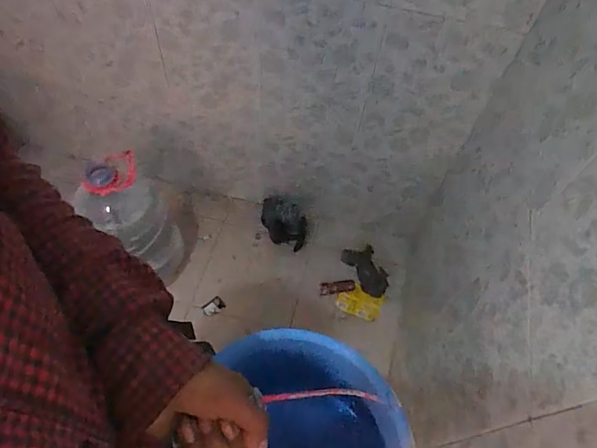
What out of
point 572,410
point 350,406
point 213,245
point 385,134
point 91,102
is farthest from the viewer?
point 213,245

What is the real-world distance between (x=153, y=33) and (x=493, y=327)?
90.6 centimetres

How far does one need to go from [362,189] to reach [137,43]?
678 millimetres

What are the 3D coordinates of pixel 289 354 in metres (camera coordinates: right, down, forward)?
(-0.011, 0.156, 0.539)

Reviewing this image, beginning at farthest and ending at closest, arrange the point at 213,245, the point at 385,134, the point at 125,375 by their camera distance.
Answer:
the point at 213,245 → the point at 385,134 → the point at 125,375

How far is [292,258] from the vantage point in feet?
4.450

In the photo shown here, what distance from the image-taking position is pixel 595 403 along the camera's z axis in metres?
0.380

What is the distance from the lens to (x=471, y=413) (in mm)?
625

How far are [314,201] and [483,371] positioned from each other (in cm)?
80.7

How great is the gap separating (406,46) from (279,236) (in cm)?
67.6

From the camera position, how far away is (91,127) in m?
1.321

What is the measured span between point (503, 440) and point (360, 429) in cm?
18.1

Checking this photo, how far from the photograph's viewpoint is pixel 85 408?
25.3 cm

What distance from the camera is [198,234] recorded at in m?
1.419

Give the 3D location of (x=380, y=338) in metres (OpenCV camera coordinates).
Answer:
(0.225, 0.315, 1.252)

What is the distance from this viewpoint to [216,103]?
1137mm

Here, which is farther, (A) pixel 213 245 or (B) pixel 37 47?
(A) pixel 213 245

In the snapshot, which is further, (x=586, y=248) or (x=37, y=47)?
(x=37, y=47)

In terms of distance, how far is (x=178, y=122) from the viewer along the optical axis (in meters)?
1.232

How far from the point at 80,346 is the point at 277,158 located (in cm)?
99.3

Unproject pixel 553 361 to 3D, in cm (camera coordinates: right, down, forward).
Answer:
(25.2, 13.6, 45.3)

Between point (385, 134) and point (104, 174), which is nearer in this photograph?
point (104, 174)

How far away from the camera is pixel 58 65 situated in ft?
3.823
